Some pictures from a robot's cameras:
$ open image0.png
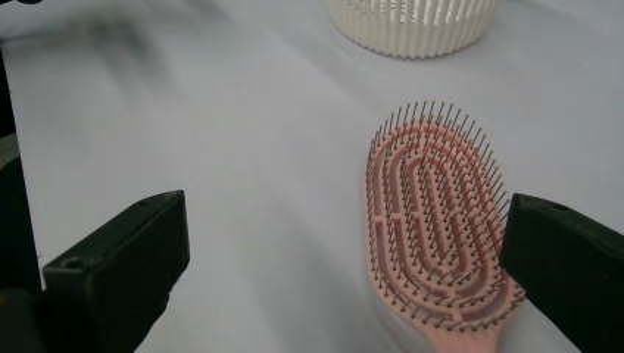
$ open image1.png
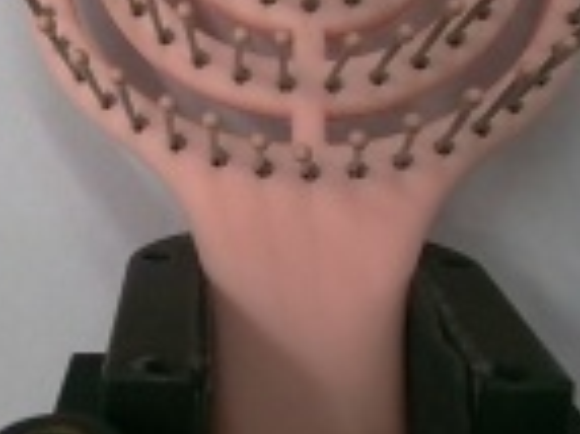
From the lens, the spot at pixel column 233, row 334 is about 8.1 centimeters away.
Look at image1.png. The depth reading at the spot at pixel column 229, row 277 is 8.1 centimeters.
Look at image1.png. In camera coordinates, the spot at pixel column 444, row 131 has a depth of 8.2 centimeters.
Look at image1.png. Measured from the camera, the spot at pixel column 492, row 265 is 11.1 centimeters away.
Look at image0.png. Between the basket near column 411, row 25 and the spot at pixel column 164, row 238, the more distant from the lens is the basket near column 411, row 25.
